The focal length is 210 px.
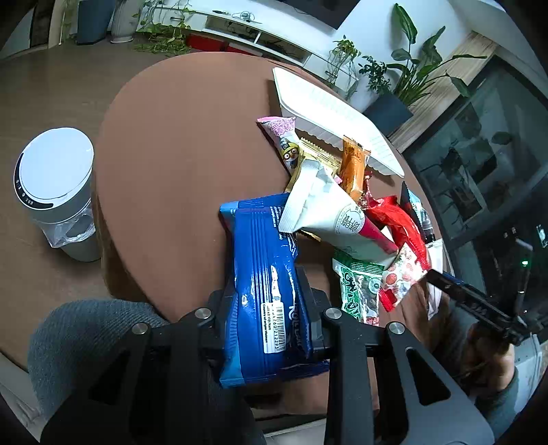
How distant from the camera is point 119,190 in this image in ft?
0.395

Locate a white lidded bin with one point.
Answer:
[54, 191]

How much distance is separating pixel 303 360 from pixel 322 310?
0.024 metres

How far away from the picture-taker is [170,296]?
10.7 centimetres

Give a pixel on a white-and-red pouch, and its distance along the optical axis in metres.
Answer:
[333, 213], 0.126 metres

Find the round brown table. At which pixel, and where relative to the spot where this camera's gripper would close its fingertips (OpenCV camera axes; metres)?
(170, 154), offset (-0.079, -0.089, 0.025)

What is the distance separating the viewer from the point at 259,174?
0.190 m

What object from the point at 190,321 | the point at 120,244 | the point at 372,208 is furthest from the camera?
the point at 372,208

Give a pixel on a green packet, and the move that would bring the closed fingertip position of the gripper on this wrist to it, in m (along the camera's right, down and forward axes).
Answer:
(357,291), offset (0.075, 0.025, 0.029)

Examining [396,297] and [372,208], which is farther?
[372,208]

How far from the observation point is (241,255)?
10.8 centimetres

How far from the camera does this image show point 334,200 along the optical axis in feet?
0.418

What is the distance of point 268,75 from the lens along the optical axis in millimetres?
347

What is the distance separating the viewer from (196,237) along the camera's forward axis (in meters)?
0.134

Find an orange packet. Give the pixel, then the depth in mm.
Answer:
(353, 168), 211 mm

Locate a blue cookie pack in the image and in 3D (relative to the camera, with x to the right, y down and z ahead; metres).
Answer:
(263, 274), at (-0.002, 0.026, 0.101)

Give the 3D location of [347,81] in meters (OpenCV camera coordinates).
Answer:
(0.770, -1.333, 1.620)

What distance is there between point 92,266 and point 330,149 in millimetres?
659

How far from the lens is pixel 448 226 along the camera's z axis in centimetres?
187.4

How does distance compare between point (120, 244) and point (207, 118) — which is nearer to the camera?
point (120, 244)

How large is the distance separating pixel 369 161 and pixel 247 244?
29.2cm

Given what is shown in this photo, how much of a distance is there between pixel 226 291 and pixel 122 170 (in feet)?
0.386

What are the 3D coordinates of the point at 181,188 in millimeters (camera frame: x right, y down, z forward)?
(-63, -23, 145)
